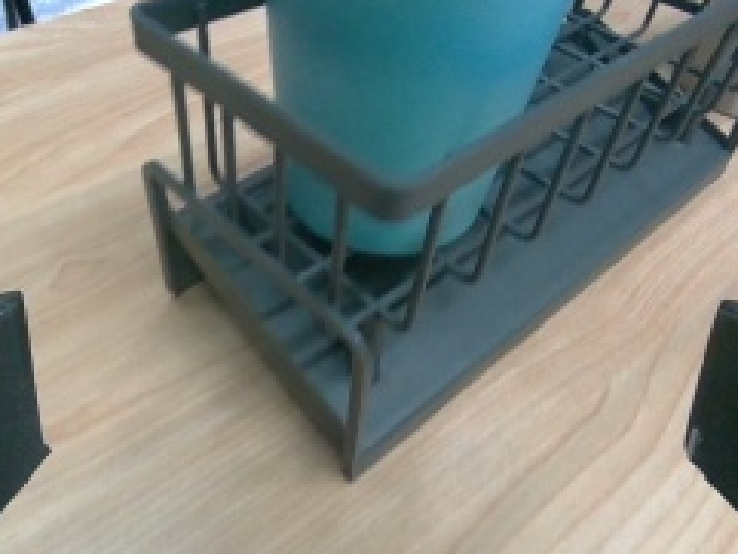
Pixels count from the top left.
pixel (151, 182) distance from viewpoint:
19.0 centimeters
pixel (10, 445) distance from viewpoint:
7.5 centimeters
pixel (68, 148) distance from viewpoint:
28.2 centimeters
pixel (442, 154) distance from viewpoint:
15.9 centimeters
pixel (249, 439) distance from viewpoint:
19.4 centimeters
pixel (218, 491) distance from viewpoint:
18.2 centimeters
